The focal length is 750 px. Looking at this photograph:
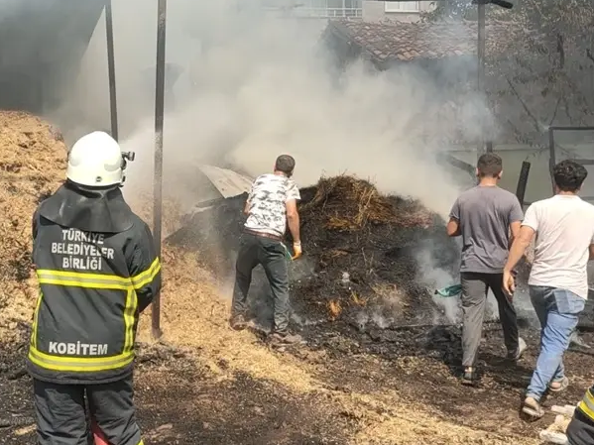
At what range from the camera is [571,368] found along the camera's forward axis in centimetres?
719

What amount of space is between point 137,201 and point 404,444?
19.2 feet

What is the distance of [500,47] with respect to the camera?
17898mm

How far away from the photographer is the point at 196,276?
9036mm

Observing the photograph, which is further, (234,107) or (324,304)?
(234,107)

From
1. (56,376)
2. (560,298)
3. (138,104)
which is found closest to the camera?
(56,376)

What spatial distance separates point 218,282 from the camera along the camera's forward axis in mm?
9075

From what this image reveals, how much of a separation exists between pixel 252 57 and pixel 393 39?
5.72 m

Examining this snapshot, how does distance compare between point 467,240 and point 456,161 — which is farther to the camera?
point 456,161

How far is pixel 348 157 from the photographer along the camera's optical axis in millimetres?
14534

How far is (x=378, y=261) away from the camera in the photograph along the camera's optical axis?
8.97 metres

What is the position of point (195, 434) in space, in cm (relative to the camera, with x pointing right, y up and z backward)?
(-70, -146, -521)

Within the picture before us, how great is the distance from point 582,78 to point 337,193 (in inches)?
403

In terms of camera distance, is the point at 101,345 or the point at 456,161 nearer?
the point at 101,345

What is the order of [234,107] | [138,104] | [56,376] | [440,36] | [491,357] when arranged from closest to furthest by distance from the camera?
[56,376] < [491,357] < [138,104] < [234,107] < [440,36]

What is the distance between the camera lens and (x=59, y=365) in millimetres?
3423

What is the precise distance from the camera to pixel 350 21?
74.2 ft

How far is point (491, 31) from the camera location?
18722 millimetres

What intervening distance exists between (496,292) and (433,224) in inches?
116

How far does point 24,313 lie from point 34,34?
430 cm

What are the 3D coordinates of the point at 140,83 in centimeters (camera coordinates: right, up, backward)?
(-272, 241, -1280)

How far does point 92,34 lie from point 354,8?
73.9 ft

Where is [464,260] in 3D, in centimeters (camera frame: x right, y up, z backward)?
(142, -32, -656)
